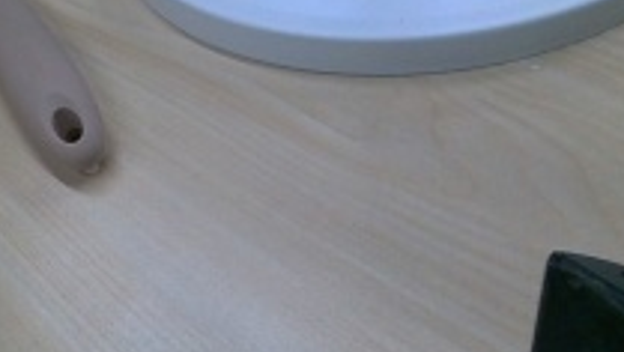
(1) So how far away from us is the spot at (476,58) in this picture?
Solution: 190 millimetres or so.
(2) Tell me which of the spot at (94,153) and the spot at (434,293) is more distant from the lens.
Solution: It would be the spot at (94,153).
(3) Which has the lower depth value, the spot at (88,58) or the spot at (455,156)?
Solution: The spot at (455,156) is closer to the camera.
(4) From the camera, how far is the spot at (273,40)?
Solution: About 195 millimetres.
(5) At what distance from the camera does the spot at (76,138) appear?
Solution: 177 millimetres, roughly.
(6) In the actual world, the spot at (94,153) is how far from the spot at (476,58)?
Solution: It's about 107 millimetres.
